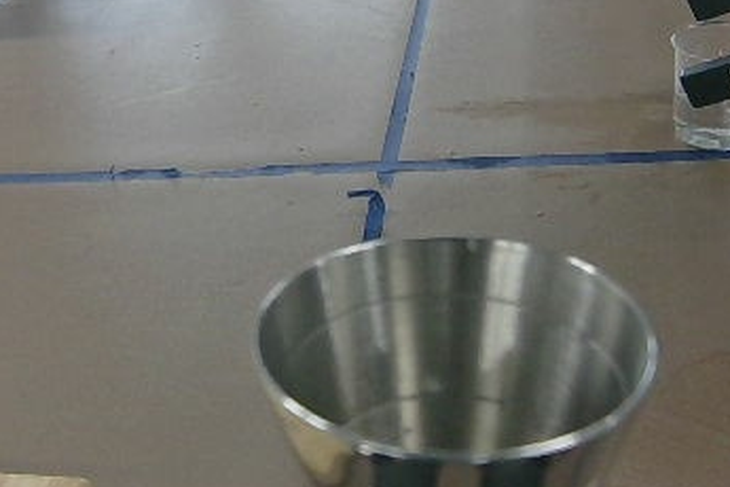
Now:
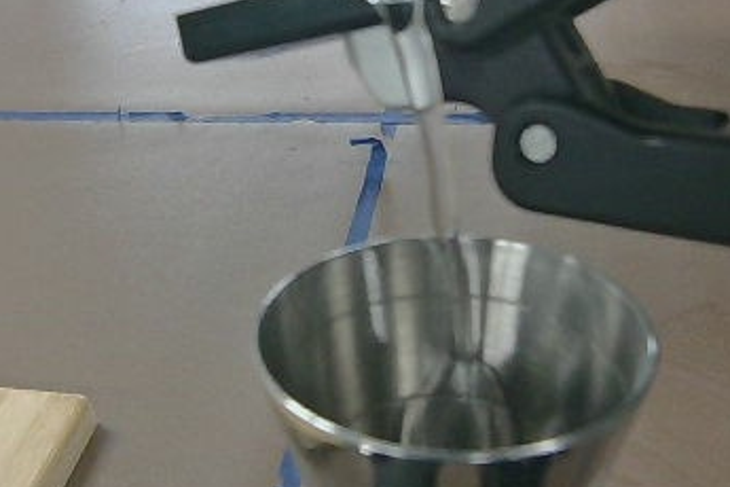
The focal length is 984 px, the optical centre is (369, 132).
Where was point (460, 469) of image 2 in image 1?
moved
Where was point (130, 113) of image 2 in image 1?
[123, 171]
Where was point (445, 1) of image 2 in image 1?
moved
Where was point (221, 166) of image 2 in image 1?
[217, 224]
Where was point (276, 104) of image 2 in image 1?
[270, 156]
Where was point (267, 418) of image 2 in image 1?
out of view
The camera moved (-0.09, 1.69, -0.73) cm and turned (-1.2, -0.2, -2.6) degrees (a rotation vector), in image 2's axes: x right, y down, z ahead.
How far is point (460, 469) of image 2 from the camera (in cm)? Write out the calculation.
Match in image 1: it moved, so can't triangulate
Estimated depth ≈ 12.9 cm
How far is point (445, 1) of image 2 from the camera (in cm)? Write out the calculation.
Match in image 1: it moved, so can't triangulate
Estimated depth ≈ 12.1 cm
